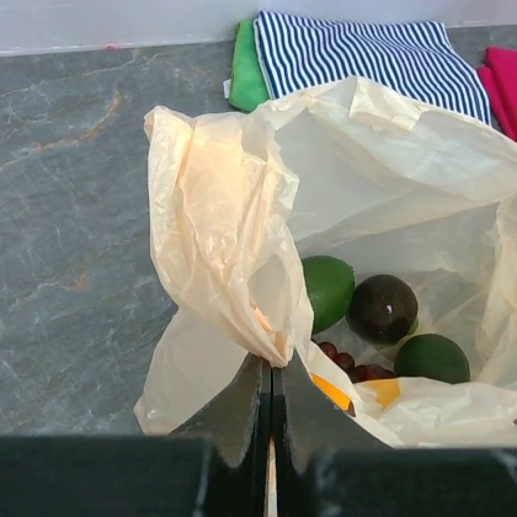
Left or right: which way does the dark round fruit at pixel column 383, row 309 travel to reach the green cloth at pixel column 249, row 92 in this shot? Left
Is the dark round fruit at pixel column 383, row 309 narrow enough for the robot's fingers, which open to 9.8 cm? True or false? True
To get to the green cloth at pixel column 249, row 92 in this view, which way must the darker green fruit at pixel column 328, row 275 slide, left or right? Left
I need the image direction: is the green cloth at pixel column 249, row 92 up or down from the dark round fruit at pixel column 383, row 309 in this shot? Up
vertically in the picture, does the darker green fruit at pixel column 328, row 275 go down or up to reach the green cloth at pixel column 249, row 92? Up
